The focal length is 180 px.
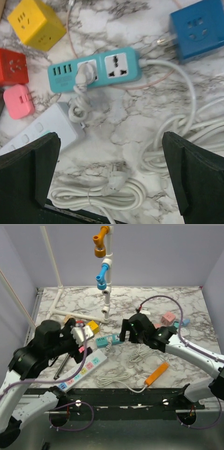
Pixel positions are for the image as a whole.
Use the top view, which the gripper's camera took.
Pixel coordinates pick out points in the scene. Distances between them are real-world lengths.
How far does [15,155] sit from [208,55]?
0.911ft

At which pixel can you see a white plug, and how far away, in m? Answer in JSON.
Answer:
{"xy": [82, 75], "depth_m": 0.275}

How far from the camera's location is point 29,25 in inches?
11.65

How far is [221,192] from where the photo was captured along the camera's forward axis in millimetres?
66

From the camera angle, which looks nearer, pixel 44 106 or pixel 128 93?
pixel 128 93

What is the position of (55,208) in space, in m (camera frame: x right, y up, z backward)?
(-0.122, -0.210, -0.397)

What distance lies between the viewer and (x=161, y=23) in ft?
0.932

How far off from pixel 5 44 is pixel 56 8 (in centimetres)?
14.1

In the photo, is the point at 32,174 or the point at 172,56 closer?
the point at 32,174

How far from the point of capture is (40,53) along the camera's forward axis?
1.195 feet

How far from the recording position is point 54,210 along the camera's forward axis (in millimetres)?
398

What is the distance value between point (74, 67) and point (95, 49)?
54 mm

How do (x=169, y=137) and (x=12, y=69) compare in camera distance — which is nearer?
(x=169, y=137)

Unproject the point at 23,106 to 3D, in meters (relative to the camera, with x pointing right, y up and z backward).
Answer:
(-0.175, 0.012, -0.370)

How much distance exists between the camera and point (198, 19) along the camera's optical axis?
212 mm

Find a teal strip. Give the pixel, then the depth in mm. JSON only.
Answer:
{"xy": [95, 70], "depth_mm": 291}

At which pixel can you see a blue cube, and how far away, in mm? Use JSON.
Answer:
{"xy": [198, 28], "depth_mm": 213}

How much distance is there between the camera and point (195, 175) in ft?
0.290

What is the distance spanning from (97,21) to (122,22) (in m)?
0.046

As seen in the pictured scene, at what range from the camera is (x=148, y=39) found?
29.3 centimetres
